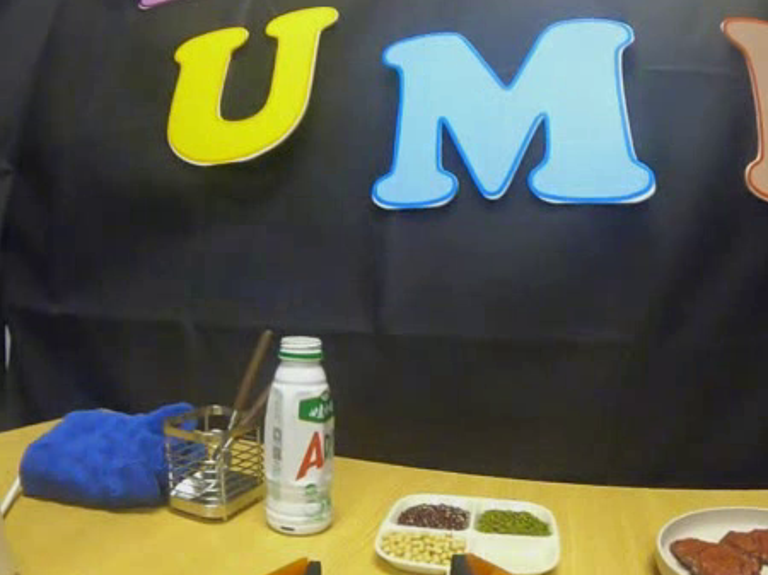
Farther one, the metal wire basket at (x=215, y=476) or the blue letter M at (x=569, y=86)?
blue letter M
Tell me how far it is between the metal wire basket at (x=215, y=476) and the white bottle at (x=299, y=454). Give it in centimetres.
11
